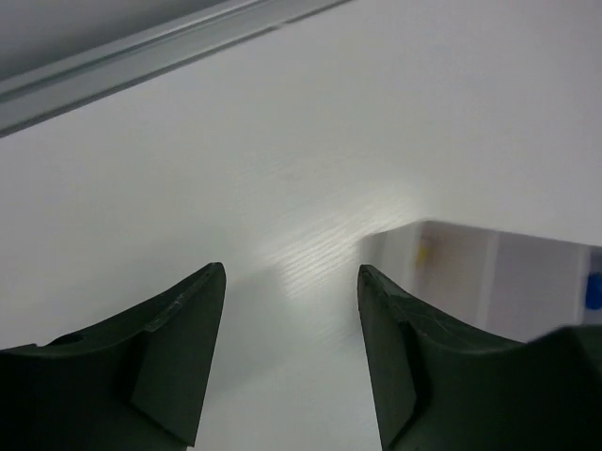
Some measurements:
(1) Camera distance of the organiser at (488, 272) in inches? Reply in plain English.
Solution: The camera is separated from the organiser at (488, 272) by 9.6 inches.
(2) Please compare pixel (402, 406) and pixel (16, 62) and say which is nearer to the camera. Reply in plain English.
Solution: Pixel (402, 406) and pixel (16, 62) differ in depth, and the closer of them is pixel (402, 406).
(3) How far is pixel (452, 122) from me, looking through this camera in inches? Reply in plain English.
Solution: The distance between the lens and pixel (452, 122) is 13.8 inches.
